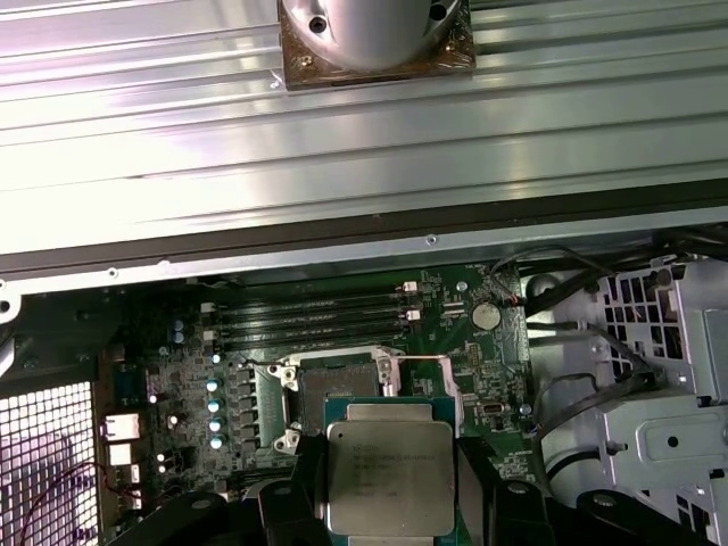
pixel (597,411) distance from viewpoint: 25.5 cm
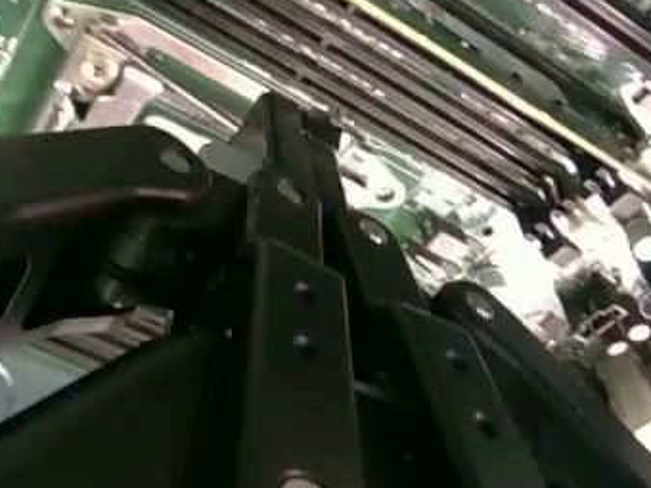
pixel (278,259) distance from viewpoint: 9.7 cm
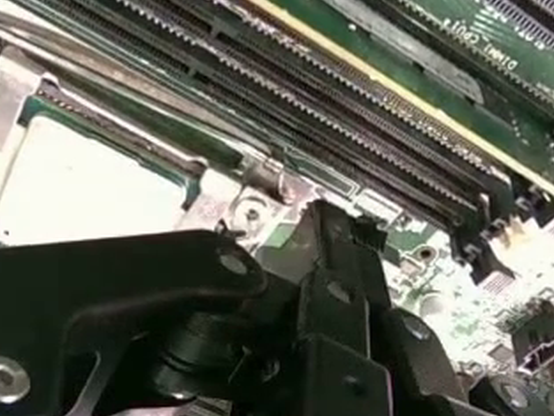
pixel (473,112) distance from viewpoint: 12.5 cm
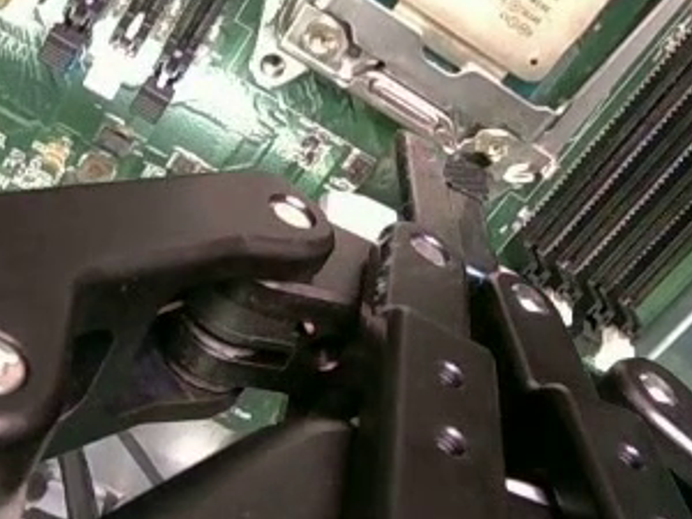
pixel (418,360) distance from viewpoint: 9.4 cm
